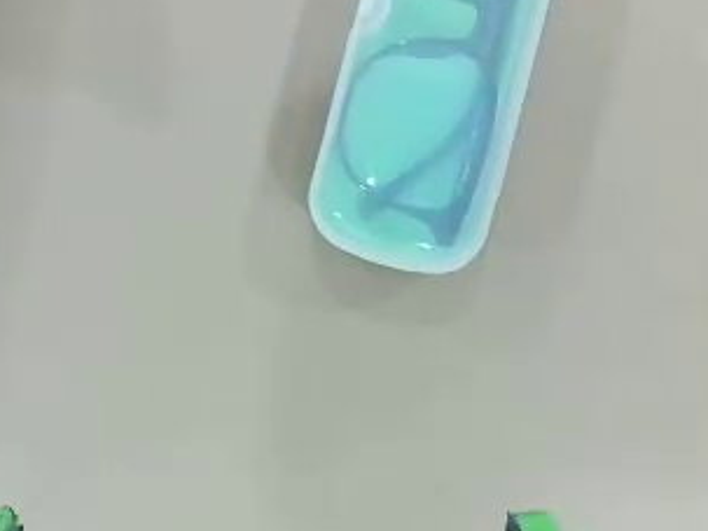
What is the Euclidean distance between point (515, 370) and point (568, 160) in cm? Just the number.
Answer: 8.1
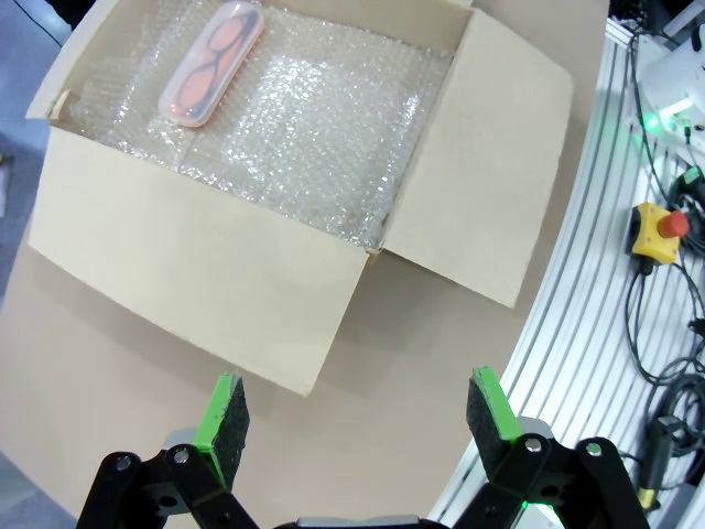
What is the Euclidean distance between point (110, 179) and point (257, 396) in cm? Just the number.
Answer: 25.0
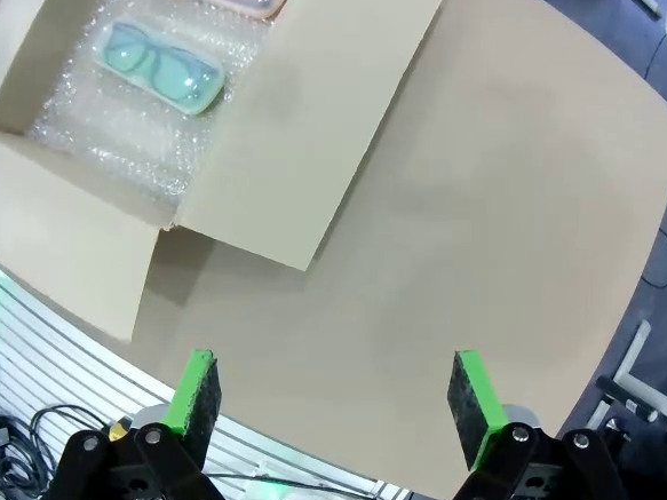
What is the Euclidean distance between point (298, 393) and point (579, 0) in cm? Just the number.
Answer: 170.6
